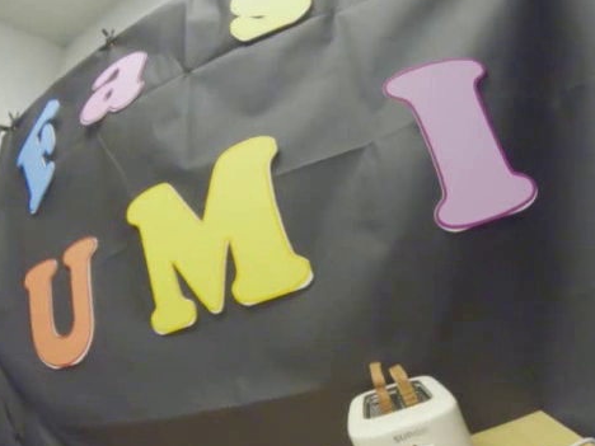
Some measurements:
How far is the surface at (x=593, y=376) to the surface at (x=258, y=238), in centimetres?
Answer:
59.4 cm
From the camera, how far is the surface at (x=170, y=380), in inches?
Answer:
28.2 in
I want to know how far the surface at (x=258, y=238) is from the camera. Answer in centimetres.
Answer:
70.0 cm
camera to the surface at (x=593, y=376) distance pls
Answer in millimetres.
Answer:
468 mm
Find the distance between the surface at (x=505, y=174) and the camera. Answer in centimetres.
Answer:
56.3 cm
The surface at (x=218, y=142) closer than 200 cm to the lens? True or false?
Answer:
true
